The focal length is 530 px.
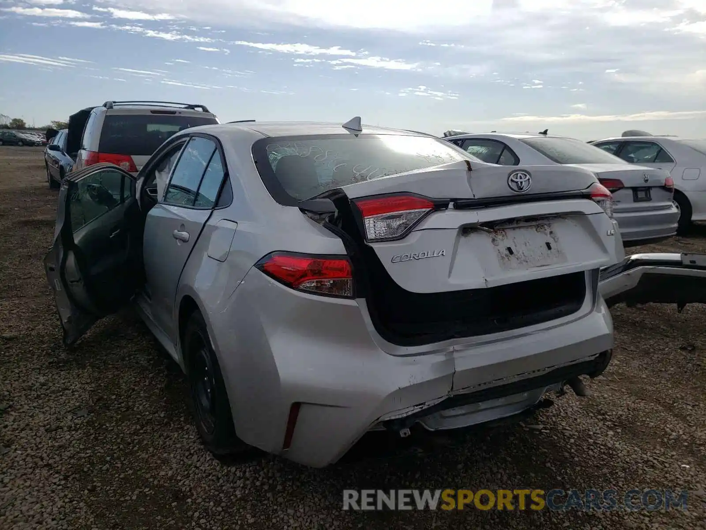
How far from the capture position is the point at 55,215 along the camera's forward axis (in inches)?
400

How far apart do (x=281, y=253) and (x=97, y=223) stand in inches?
88.8

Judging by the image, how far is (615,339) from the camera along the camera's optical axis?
160 inches

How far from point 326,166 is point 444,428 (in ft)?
4.38

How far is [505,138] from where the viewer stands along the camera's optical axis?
6.39 m

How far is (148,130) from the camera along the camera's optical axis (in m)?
6.71

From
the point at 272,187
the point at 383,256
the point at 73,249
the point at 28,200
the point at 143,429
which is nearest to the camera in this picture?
the point at 383,256

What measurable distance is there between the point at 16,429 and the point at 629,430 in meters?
3.25

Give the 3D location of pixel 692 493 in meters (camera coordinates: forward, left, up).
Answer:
(2.33, -1.49, -1.00)

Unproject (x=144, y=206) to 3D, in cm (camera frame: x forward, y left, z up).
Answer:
(385, 151, 42)

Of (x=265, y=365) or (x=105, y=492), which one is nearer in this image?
(x=265, y=365)

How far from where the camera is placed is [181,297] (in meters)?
2.68

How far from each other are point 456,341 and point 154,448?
5.48ft

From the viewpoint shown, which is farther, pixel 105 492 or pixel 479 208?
pixel 105 492

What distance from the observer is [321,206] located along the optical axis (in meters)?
2.06

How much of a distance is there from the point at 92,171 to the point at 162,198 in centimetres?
56

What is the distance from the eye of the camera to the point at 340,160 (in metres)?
2.69

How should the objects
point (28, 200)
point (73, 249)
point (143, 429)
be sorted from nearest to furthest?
1. point (143, 429)
2. point (73, 249)
3. point (28, 200)

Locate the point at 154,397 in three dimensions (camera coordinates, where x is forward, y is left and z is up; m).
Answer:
(3.20, 1.19, -0.80)

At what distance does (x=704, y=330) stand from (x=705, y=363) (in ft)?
2.37

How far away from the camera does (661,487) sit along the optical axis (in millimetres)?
2375

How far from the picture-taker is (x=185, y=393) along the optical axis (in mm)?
3240

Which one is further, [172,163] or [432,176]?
[172,163]
